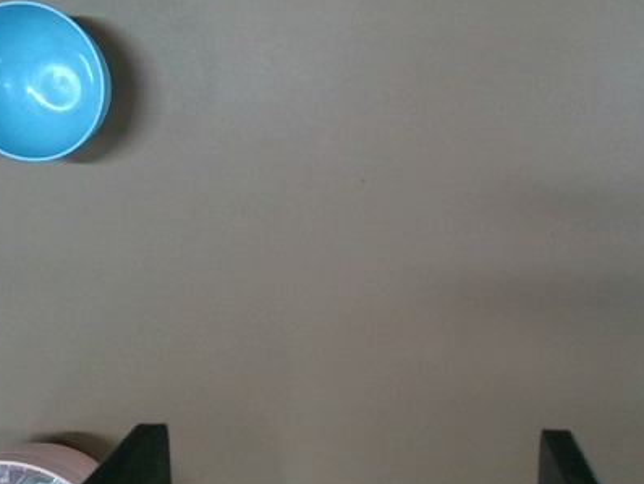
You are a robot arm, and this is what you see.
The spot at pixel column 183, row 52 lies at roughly 59 cm from the camera.
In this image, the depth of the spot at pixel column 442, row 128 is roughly 58 cm.
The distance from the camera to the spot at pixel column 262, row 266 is 63 cm.
